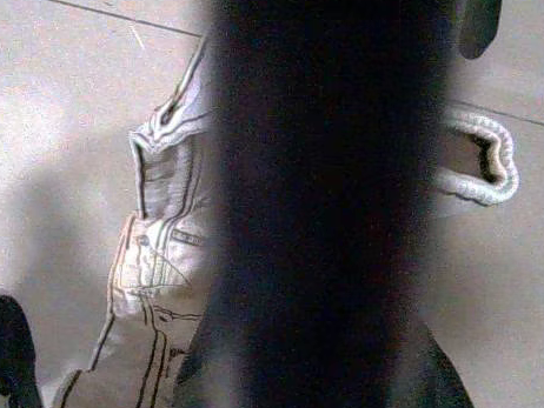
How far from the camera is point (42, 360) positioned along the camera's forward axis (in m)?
0.588

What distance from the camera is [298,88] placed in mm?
85

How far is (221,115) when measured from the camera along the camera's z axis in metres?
0.115

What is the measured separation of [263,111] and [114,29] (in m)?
0.599

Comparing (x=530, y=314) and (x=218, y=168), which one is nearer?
(x=218, y=168)

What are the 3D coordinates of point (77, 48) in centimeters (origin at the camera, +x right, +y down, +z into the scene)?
(-25.1, -20.0, 61.3)

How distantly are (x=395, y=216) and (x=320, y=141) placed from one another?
0.075 feet

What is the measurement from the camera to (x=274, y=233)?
8.3 cm

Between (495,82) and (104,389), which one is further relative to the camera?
(495,82)

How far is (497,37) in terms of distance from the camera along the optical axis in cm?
64.5

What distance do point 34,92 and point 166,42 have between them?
0.181 metres

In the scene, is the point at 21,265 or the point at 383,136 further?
the point at 21,265

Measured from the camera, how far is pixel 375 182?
0.086m

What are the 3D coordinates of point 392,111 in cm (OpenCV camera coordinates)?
(2.4, -1.9, 9.7)

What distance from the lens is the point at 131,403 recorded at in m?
0.099

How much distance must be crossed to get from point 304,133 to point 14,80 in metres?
0.645

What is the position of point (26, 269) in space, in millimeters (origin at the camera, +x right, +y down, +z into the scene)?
(-313, 84, 597)

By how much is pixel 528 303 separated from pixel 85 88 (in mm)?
643

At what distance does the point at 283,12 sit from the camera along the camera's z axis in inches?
3.55

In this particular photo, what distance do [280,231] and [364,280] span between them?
16mm

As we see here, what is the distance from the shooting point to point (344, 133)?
0.275ft
